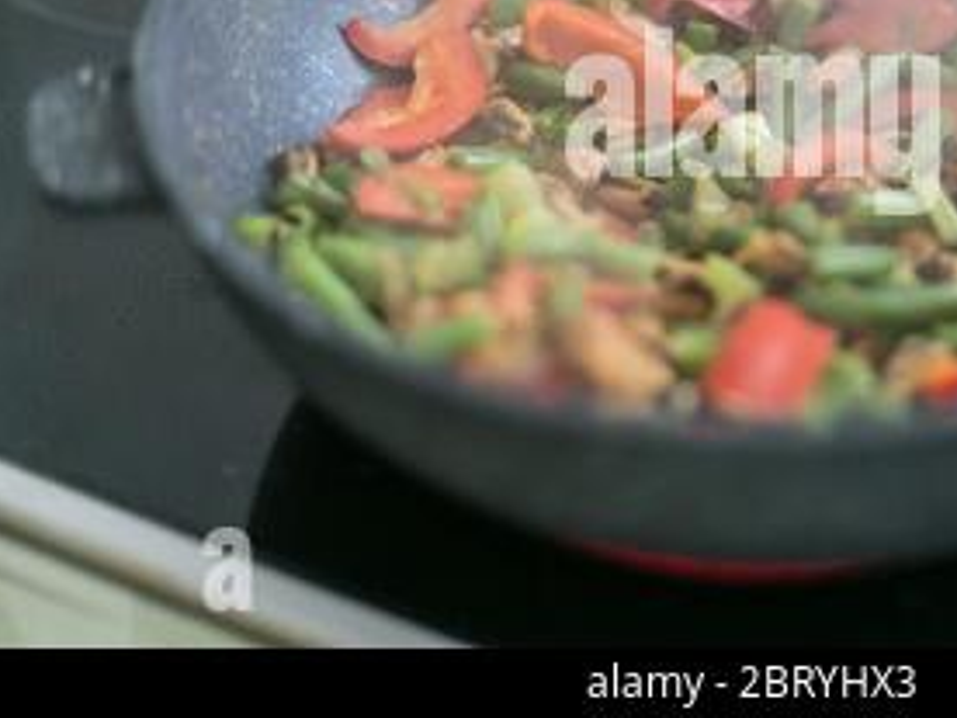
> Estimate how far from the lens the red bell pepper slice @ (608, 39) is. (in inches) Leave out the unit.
27.7
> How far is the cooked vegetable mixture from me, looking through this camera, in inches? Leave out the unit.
24.4
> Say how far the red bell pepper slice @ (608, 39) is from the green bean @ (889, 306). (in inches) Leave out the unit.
5.6
